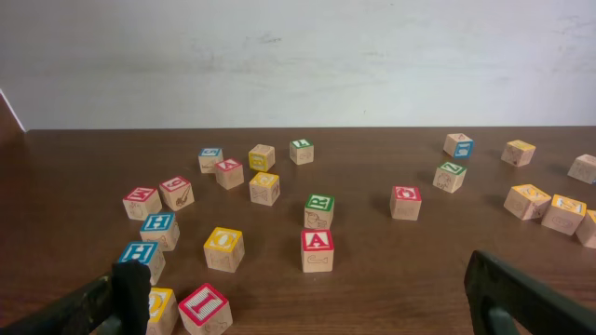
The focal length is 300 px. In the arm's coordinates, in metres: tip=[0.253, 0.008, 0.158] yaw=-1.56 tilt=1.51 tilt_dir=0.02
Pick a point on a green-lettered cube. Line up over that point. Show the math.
Green-lettered cube: pixel (319, 210)
Spot straight below the gripper: below the picture
Offset right in the picture ≈ 0.023 m
Offset up in the picture ≈ 0.208 m
Picture right, in the arm's axes = (cos(yaw), sin(yaw)) = (cos(-1.56), sin(-1.56)) = (0.011, -1.000)
Picture up, in the arm's axes = (-sin(yaw), cos(yaw)) = (1.000, 0.011)
Move = offset right × picture right + offset up × picture up = 0.023 × (0.011, -1.000) + 0.208 × (1.000, 0.011) = (0.208, -0.021) m
Goal = tip + move = (0.253, 0.008) + (0.208, -0.021) = (0.461, -0.013) m
Distance to move = √(0.208² + (-0.021)²) = 0.209 m
Lined up to begin with (within 0.02 m)? 0.209 ≥ 0.02, so no
